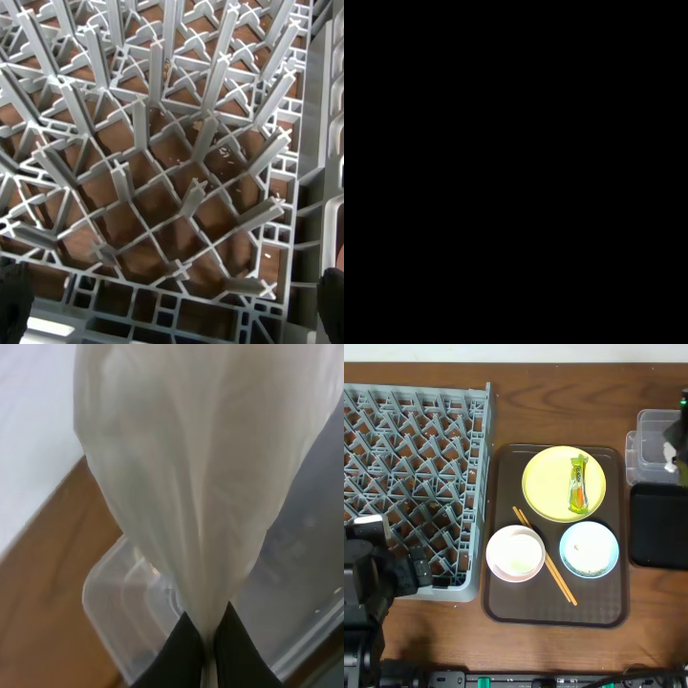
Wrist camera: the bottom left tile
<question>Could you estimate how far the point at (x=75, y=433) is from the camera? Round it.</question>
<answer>39 cm</answer>
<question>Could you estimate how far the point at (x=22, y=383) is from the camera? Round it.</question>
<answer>33 cm</answer>
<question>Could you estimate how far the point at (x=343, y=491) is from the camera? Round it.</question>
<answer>24 cm</answer>
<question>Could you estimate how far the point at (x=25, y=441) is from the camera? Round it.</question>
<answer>36 cm</answer>
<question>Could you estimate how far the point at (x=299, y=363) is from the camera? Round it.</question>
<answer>26 cm</answer>
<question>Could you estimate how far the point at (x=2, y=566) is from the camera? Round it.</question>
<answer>44 cm</answer>
